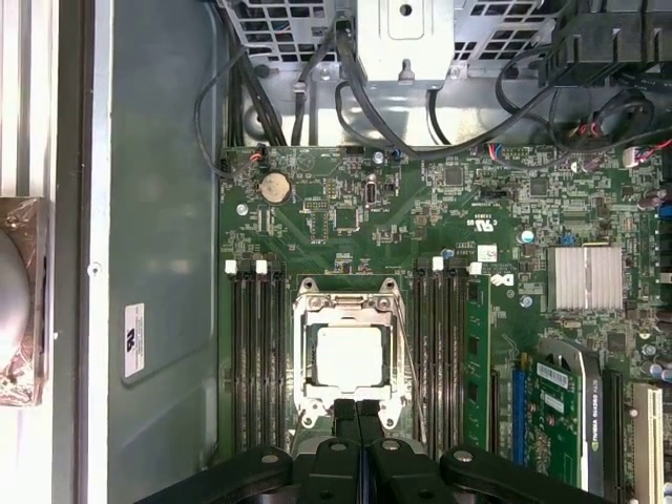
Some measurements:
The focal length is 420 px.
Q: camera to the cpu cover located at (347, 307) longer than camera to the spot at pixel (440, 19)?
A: Yes
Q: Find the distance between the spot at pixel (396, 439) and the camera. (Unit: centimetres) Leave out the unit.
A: 12.1
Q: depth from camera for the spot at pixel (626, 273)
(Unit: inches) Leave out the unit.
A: 11.1
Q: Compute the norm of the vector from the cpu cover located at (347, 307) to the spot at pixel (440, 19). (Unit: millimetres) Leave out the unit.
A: 176
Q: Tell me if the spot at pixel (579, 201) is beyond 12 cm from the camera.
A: Yes
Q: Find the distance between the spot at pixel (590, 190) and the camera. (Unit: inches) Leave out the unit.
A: 11.2
